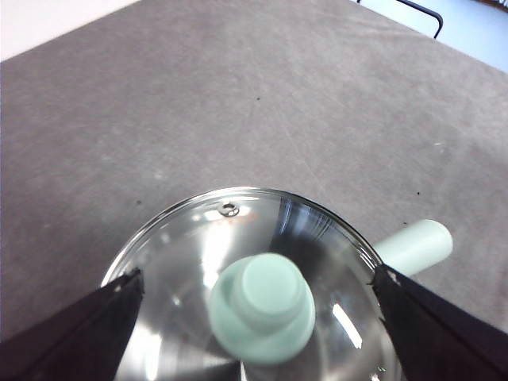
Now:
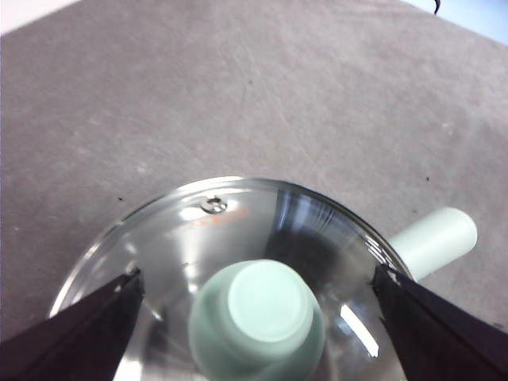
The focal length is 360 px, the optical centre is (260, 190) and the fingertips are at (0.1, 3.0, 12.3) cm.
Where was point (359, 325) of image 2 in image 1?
[340, 311]
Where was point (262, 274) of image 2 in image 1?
[268, 264]
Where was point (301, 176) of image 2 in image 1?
[302, 187]
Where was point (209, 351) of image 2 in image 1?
[225, 323]
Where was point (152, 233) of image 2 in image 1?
[177, 232]
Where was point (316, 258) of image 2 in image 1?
[312, 258]
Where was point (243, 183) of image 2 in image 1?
[252, 192]
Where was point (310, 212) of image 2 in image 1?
[309, 219]
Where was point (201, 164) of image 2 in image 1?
[211, 173]
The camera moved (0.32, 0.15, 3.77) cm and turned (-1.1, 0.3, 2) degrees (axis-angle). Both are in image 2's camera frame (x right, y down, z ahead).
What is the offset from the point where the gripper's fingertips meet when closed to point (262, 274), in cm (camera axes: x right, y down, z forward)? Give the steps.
In image 1: (268, 264)
Lens distortion: small
Without the rotation = (268, 264) rotated by (1.1, -0.3, -2) degrees = (269, 257)
Parallax in y = 257 - 274 = -17 px
Pixels from centre = 257 - 190 = 67 px
Depth = (focal length * move down - pixels from centre * move ahead) / parallax = (360 * 0.15 - 67 * 3.77) / (-17) = (54 - 252.59) / (-17) = -198.59 / (-17) = 11.7 cm
Right of the camera = (x - centre x) * depth / focal length = (262 - 260) * 11.7 / 360 = 0.1 cm
Down from the camera = (y - centre y) * depth / focal length = (274 - 190) * 11.7 / 360 = 2.7 cm
From the fingertips = (right, down, depth) - fingertips = (0.1, 2.7, 11.7) - (0.1, 3.0, 12.3) = (0.0, -0.3, -0.6) cm
Between the fingers? yes
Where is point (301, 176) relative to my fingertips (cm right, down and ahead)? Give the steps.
In image 1: (302, 187)
Lens distortion: small
Without the rotation = (302, 187) rotated by (1.1, -0.3, -2) degrees = (300, 179)
Parallax in y = 179 - 176 = 3 px, too small to triangulate
Depth ≈ 38.6 cm
Right of the camera = (x - centre x) * depth / focal length = (301 - 260) * 38.6 / 360 = 4.4 cm
Down from the camera = (y - centre y) * depth / focal length = (176 - 190) * 38.6 / 360 = -1.5 cm
From the fingertips = (right, down, depth) - fingertips = (4.4, -1.5, 38.6) - (0.1, 3.0, 12.3) = (4.3, -4.5, 26.3) cm
Between the fingers? no
